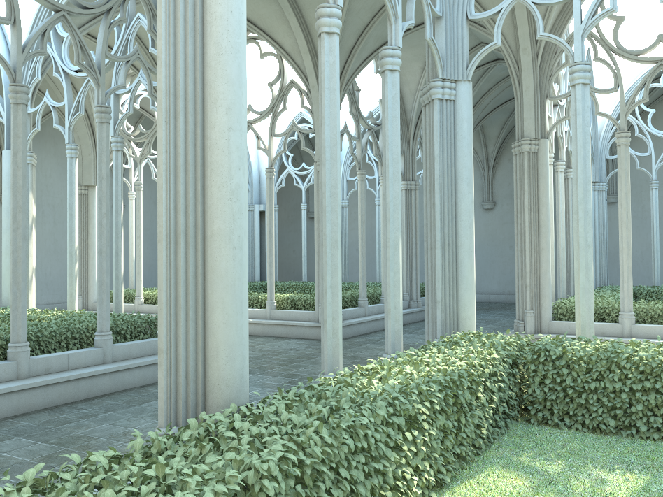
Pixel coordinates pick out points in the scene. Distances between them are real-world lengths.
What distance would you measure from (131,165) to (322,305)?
53.5 ft

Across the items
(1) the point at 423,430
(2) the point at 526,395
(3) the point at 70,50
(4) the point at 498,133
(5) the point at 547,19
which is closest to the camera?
(1) the point at 423,430

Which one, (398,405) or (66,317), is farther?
(66,317)

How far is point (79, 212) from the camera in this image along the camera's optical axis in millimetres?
18469

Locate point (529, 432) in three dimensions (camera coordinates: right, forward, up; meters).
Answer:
(1.96, 6.14, -1.82)

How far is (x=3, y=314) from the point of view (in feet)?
36.7

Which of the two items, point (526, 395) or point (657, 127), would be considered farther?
point (657, 127)

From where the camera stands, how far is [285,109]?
1508 cm

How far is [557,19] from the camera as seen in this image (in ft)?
38.3

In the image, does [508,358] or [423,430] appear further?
[508,358]

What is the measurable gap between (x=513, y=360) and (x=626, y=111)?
6.78m

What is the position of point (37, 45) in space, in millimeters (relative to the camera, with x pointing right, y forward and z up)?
(-5875, 12429, 4066)

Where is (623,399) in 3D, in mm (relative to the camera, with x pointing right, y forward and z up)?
(2807, 5942, -1452)

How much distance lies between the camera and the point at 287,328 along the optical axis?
1447 centimetres

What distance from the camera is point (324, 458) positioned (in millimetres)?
3240

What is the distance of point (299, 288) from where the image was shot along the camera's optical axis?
929 inches

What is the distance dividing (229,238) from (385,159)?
3108 mm

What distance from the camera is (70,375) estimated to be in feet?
26.3

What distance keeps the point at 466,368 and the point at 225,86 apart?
10.1ft

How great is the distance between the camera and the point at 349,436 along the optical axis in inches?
139

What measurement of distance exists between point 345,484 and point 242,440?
0.69 m

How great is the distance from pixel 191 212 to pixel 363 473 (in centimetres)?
186

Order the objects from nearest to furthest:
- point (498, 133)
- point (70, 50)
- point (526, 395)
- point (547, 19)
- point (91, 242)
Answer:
point (526, 395), point (547, 19), point (70, 50), point (91, 242), point (498, 133)
